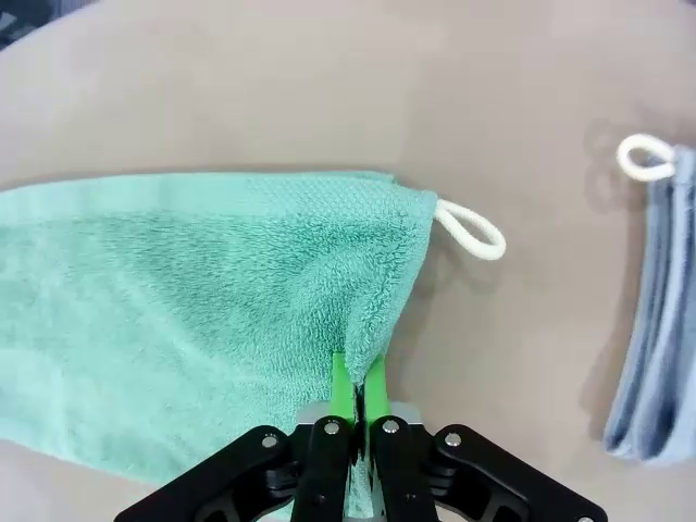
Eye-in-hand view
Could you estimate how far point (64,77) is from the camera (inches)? Approximately 6.7 in
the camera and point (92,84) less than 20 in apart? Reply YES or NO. YES
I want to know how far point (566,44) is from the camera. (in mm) Approximately 148 mm
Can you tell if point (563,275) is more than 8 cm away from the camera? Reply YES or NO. YES
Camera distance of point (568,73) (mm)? Approximately 151 mm
